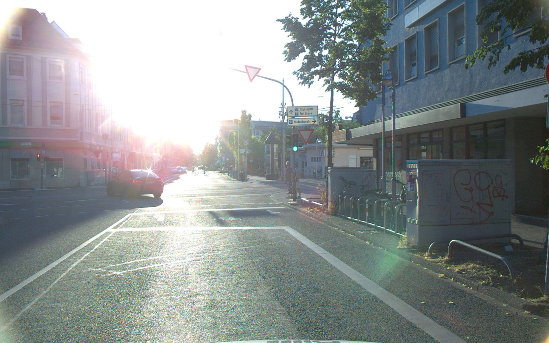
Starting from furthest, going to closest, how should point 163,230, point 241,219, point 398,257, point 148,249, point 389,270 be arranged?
point 241,219 > point 163,230 > point 148,249 > point 398,257 > point 389,270

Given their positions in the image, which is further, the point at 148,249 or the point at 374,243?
the point at 374,243

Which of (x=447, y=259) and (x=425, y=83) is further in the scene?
(x=425, y=83)

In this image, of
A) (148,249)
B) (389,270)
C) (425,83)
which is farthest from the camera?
(425,83)

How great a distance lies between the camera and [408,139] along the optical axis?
803 inches

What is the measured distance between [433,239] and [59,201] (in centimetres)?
2013

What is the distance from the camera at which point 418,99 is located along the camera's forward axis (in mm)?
19287

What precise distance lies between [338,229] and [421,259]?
14.3ft

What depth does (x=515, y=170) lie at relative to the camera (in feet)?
30.0

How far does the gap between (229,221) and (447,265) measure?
7.73 meters

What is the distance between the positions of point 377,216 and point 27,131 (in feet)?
113

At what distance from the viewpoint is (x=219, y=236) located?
10690mm

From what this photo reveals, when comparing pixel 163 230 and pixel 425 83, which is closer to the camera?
pixel 163 230

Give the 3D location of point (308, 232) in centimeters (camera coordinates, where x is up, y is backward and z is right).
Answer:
(-151, -1147, 74)

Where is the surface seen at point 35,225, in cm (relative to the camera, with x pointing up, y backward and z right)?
(-160, -1359, -718)

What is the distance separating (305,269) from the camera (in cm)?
717

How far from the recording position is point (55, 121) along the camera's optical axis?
130 ft

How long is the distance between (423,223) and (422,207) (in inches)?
11.6

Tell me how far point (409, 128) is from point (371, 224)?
20.1 ft

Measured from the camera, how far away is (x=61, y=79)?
40003 millimetres

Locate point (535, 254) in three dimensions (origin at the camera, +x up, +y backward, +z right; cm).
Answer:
(-138, -782, 434)

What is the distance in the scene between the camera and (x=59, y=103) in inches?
1568

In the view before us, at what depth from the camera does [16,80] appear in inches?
1495
